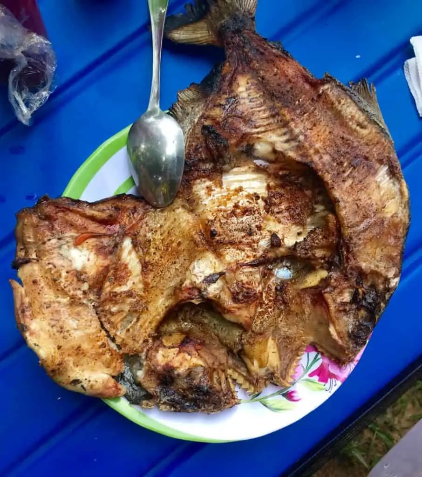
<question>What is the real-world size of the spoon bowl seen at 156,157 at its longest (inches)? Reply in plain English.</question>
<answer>The longest measurement of the spoon bowl seen at 156,157 is around 3 inches.</answer>
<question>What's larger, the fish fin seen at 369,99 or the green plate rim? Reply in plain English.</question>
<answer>Looking at the fish fin seen at 369,99 and the green plate rim, the one that is larger in reality is the green plate rim.</answer>
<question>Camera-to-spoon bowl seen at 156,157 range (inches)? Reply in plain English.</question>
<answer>Relative to the camera, the spoon bowl seen at 156,157 sits at a depth of 20 inches.</answer>
